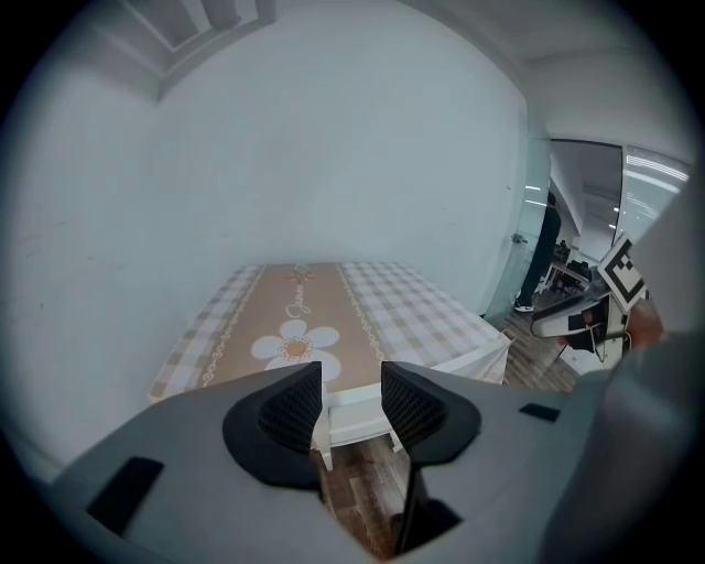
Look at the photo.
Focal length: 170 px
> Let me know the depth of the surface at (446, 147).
approx. 71.6 centimeters
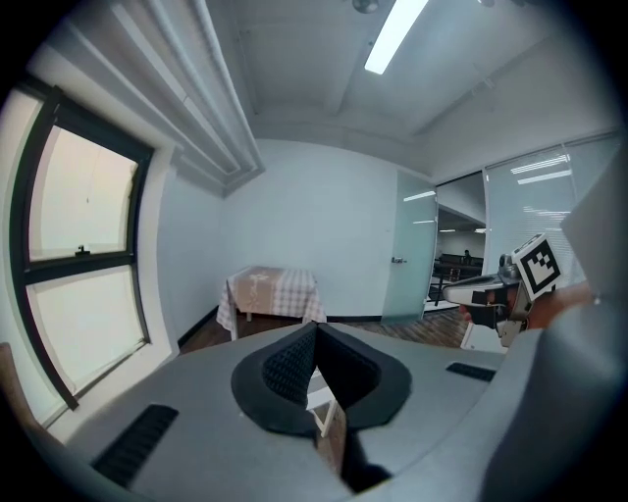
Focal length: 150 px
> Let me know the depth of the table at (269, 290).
approx. 120.0 centimeters
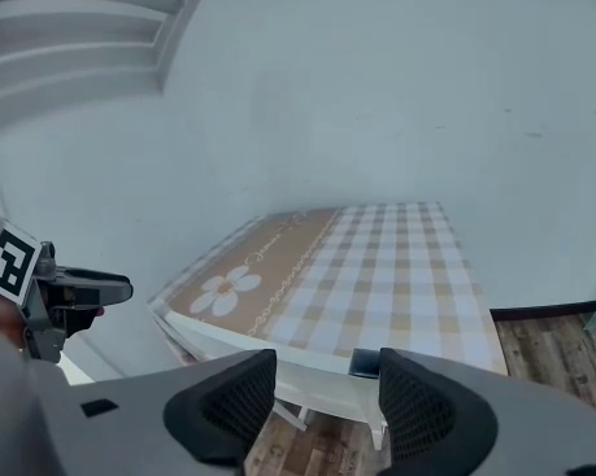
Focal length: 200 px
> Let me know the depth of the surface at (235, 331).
approx. 32.3 centimeters
